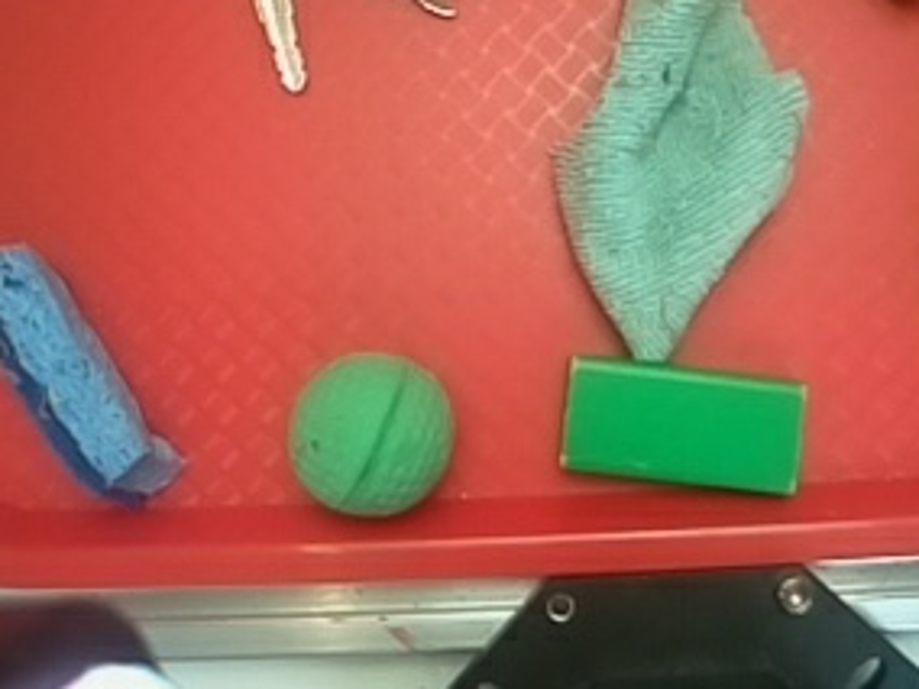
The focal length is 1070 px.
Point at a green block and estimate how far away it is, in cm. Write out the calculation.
Position in the image: (684, 425)
Edge pixels: (563, 412), (804, 442)
Span in pixels = sqrt((804 - 563)^2 + (442 - 412)^2) = 243 px
Physical span: about 6.0 cm
Depth = focal length * physical span / span in pixels = 1070 * 6.0 / 243 = 26.4 cm
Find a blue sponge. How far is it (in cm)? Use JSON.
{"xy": [66, 370], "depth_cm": 25.8}
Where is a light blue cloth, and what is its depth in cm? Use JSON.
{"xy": [681, 101], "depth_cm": 26.9}
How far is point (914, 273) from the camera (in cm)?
28.8
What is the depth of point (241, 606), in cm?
27.7
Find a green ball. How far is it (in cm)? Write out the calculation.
Position in the image: (373, 435)
Edge pixels: (289, 435), (454, 435)
Span in pixels = 454 - 289 = 165 px
Physical span: about 3.9 cm
Depth = focal length * physical span / span in pixels = 1070 * 3.9 / 165 = 25.3 cm
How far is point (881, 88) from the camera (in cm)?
29.1
